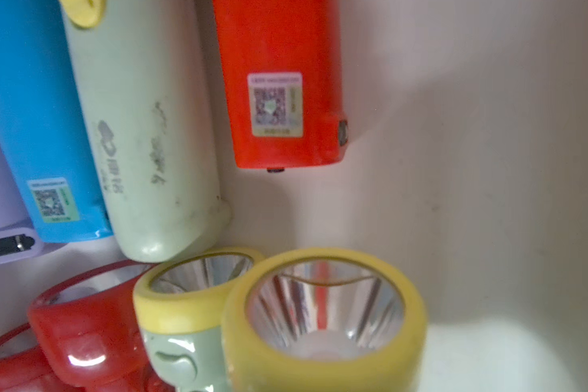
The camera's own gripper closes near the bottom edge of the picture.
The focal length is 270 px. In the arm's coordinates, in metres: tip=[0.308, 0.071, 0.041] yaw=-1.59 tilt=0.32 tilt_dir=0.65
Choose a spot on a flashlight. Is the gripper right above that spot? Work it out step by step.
Flashlight: at (182, 355)
Going straight down, the gripper lands at: (337, 336)
Gap right in the image ≈ -0.041 m
Gap up in the image ≈ 0.016 m, ignoring height (the point only appears below the landing spot because of the viewpoint)
Image right, in the arm's axes = (cos(yaw), sin(yaw)) = (cos(-1.59), sin(-1.59)) = (-0.019, -1.000)
Image up, in the arm's axes = (-sin(yaw), cos(yaw)) = (1.000, -0.019)
Move = gap right · image right + gap up · image up = -0.041 · (-0.019, -1.000) + 0.016 · (1.000, -0.019) = (0.017, 0.041) m
Target = tip + move = (0.308, 0.071) + (0.017, 0.041) = (0.325, 0.112) m
Length of the move = √(0.017² + 0.041²) = 0.044 m
Lined up (within 0.02 m)? 0.044 ≥ 0.02, so no
